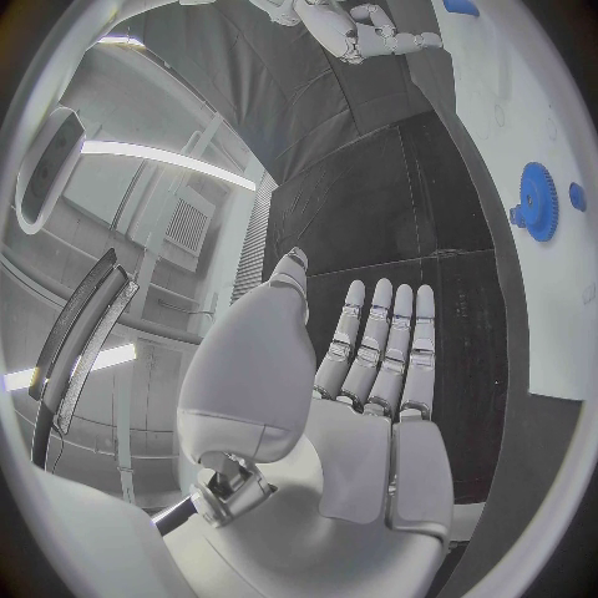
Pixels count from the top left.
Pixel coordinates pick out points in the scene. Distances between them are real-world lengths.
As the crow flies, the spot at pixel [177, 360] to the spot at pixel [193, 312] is 0.5m.
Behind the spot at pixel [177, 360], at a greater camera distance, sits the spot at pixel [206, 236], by 0.3m.
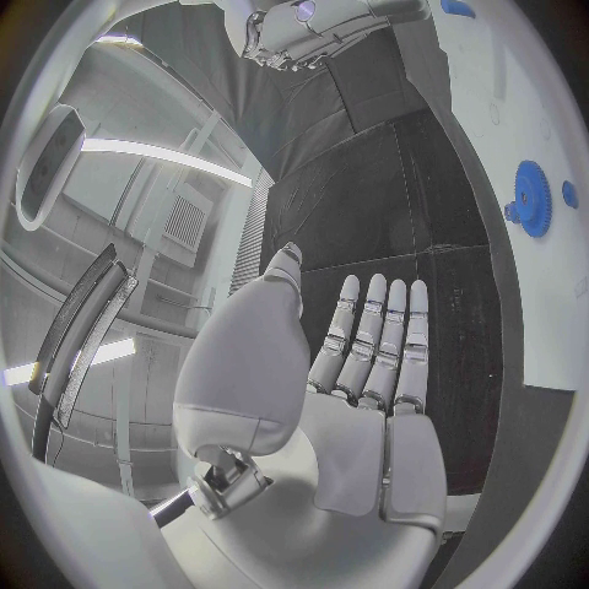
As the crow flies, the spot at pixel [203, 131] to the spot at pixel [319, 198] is 2.1m.
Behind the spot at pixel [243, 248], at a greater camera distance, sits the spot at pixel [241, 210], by 0.3m.
